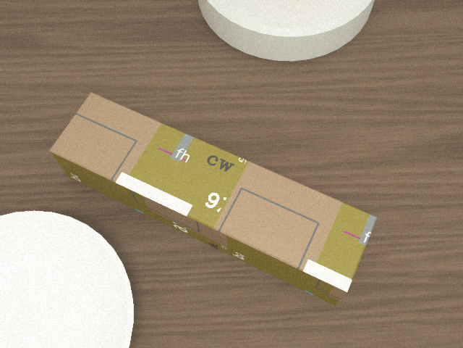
Could you figure out which of the box at pixel (215, 197) and the point at (304, 36) is farther away?
Answer:
the point at (304, 36)
Which sits further from the lens, the point at (270, 218) or the point at (284, 58)?
Answer:
the point at (284, 58)
delta depth the point at (388, 54) vs the point at (167, 167)?
Answer:
roughly 81 millimetres
Estimate the camera's range to the point at (152, 333).
Answer:
roughly 304 millimetres
Determine whether the point at (0, 262) is positioned at a distance of less than 500 millimetres from the camera.
Answer:
yep
How far is the point at (152, 333) away from the box at pixel (215, 197)?
Answer:
roughly 88 millimetres
From the point at (167, 167), how far is the point at (304, 36)?
Answer:
roughly 136 millimetres
